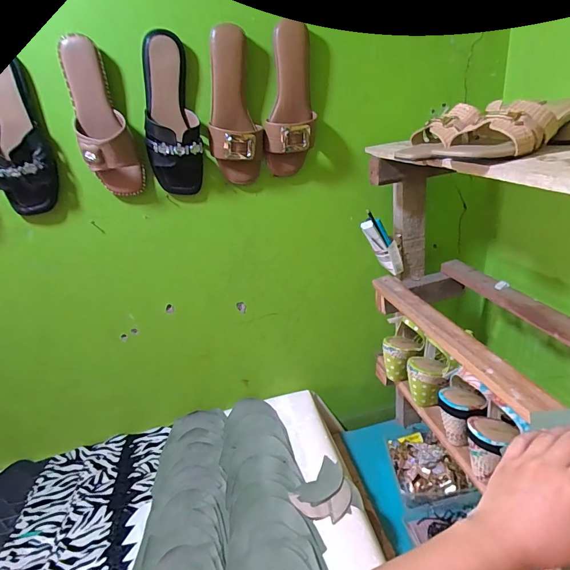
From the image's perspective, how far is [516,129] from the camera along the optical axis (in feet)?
1.41

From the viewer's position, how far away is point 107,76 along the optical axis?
0.63 meters

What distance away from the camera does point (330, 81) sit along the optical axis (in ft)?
2.35

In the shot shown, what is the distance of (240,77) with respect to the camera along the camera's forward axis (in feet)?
2.18

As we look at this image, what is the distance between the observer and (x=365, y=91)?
0.74 metres

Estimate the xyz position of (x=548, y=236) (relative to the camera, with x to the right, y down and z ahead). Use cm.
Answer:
(52.3, -9.7, 75.3)

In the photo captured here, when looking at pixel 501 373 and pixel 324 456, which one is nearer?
pixel 501 373

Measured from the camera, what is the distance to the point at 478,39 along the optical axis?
0.74 meters

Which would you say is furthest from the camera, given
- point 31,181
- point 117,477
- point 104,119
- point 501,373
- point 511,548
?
point 117,477

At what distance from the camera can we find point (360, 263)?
34.40 inches

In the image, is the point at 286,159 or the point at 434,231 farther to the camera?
the point at 434,231

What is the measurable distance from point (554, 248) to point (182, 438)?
88.5 cm

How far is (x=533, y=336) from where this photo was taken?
2.796ft

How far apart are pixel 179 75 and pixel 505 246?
2.497 ft

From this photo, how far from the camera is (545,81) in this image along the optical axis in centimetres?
69.4

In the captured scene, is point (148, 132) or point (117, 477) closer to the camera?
point (148, 132)

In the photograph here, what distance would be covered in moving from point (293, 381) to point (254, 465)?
24.0 cm

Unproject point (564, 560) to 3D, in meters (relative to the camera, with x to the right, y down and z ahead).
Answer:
(0.202, 0.199, 0.273)

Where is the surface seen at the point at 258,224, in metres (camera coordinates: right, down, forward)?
(-0.056, -0.127, 0.796)

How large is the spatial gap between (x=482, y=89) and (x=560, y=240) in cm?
34.8

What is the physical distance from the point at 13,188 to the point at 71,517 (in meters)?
0.63

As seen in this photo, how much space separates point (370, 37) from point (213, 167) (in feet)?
1.24

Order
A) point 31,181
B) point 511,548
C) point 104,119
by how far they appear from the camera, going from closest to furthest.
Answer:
point 511,548 < point 104,119 < point 31,181
